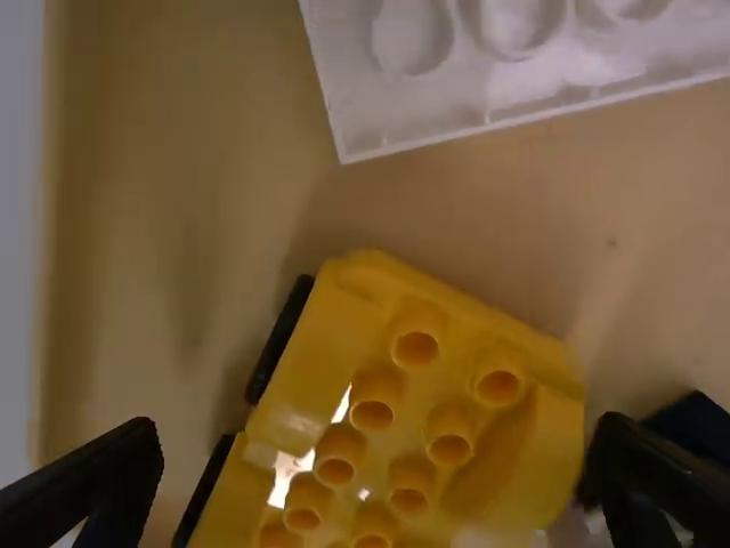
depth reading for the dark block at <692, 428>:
102 millimeters
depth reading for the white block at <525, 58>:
68 millimeters
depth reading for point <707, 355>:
100 millimeters
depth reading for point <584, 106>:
70 millimeters
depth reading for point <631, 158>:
84 millimeters
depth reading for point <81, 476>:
70 millimeters
